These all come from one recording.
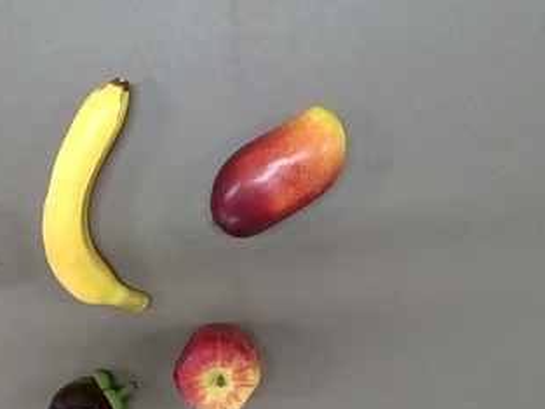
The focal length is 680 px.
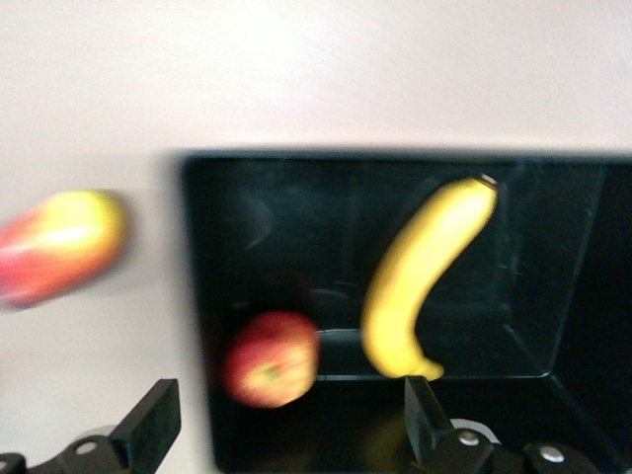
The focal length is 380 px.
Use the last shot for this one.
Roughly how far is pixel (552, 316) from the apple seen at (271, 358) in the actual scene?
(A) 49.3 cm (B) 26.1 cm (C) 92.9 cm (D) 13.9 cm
B
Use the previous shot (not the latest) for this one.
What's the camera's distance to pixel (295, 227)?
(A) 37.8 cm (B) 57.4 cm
B
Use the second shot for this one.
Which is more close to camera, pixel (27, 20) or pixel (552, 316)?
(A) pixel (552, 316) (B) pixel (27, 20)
B
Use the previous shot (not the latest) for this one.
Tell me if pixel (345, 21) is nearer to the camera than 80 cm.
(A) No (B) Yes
B
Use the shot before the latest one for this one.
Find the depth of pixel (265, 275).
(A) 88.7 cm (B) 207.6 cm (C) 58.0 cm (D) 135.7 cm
C
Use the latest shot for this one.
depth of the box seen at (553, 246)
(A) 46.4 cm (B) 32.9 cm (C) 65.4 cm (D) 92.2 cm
B
